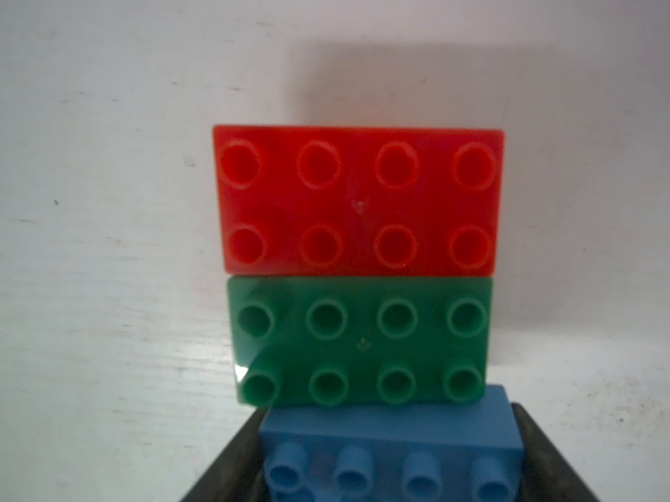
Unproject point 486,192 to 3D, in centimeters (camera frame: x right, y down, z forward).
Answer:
(3.1, -1.1, 6.2)

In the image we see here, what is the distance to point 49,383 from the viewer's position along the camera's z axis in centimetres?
13.9

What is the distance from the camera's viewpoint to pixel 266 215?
2.77 inches

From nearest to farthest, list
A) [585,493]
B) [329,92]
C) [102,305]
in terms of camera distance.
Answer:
[585,493] → [329,92] → [102,305]

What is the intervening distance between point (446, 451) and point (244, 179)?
67 mm

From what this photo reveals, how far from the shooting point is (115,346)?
13.3 centimetres

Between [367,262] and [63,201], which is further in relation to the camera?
[63,201]

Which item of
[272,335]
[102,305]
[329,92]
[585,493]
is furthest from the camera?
[102,305]

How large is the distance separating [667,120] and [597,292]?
0.199 ft

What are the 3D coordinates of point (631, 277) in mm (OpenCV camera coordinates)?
(111, 10, 106)

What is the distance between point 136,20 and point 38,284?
3.49 inches

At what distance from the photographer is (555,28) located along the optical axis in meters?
0.091

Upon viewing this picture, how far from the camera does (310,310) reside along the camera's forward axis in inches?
2.72

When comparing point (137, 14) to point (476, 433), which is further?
point (137, 14)

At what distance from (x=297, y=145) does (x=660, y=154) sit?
124 millimetres

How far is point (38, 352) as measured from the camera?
0.136 metres

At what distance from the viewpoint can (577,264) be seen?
0.108 meters

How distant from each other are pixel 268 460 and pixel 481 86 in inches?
4.39

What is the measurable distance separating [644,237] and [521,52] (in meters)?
0.077

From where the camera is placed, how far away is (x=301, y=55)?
10.1 cm

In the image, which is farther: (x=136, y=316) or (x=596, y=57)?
(x=136, y=316)

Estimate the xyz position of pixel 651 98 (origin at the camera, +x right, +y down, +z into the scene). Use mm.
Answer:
(106, -48, 92)

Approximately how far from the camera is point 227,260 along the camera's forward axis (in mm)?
73
